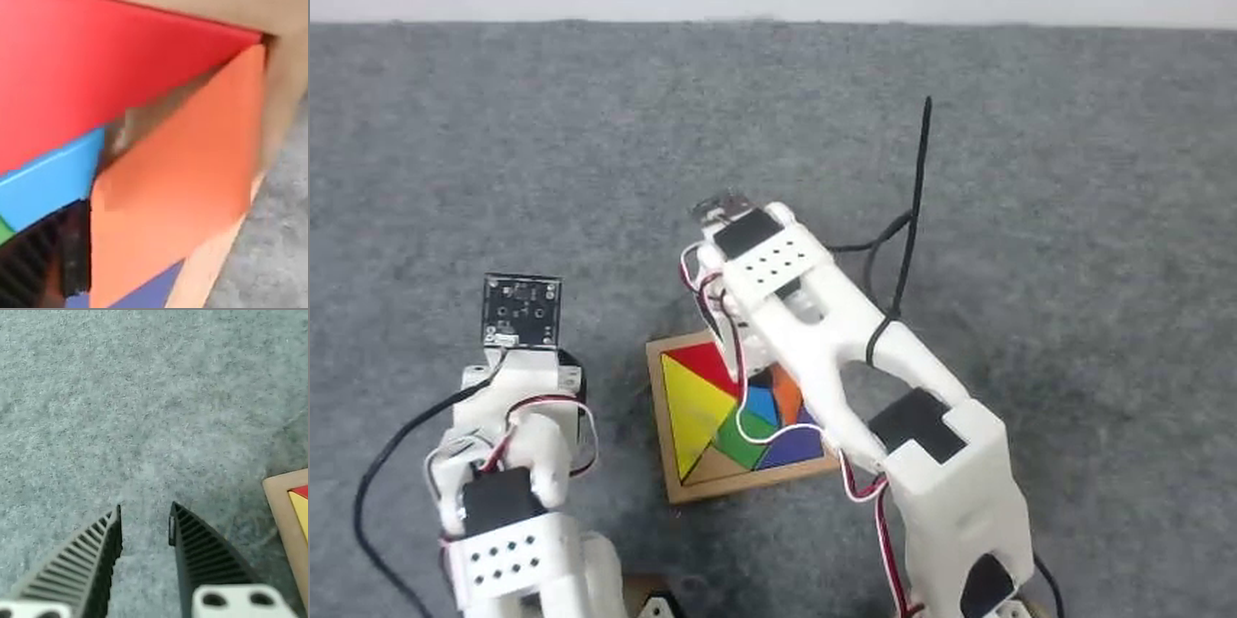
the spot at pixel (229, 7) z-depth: 0.106 metres
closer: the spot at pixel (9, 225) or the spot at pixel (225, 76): the spot at pixel (225, 76)
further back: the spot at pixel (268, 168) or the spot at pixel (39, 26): the spot at pixel (268, 168)
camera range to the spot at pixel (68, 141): 0.123 metres
